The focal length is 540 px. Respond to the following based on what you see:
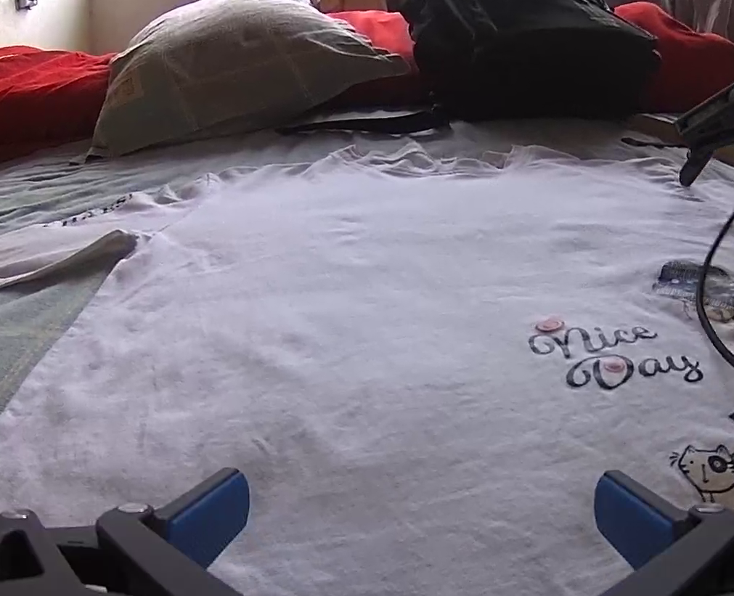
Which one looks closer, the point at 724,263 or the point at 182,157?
the point at 724,263

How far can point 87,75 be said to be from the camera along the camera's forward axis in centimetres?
81.7

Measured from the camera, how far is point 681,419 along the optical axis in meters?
0.180

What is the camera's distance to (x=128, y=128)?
0.669 metres

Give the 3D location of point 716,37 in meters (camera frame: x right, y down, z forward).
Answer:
(0.664, -0.537, 0.811)

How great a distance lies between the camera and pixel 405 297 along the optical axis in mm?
267

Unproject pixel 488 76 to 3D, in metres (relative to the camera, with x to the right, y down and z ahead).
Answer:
(0.149, -0.287, 0.643)

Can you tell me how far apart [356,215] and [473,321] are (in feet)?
0.477

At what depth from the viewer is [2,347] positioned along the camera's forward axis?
9.55 inches

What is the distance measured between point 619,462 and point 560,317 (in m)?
0.094

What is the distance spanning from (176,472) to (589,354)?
17.1cm

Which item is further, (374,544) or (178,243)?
(178,243)

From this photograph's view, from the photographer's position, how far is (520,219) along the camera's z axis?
1.146 ft

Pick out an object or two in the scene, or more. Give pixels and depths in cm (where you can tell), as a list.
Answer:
- grey pillow (233, 62): 68.9 cm
- black backpack (523, 25): 60.7 cm
- white T-shirt (356, 330): 24.1 cm
- black cable (702, 297)

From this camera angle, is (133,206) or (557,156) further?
(557,156)

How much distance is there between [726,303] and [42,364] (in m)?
0.352

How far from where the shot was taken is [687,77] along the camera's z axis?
83.5 centimetres

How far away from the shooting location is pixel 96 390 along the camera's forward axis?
0.206 m
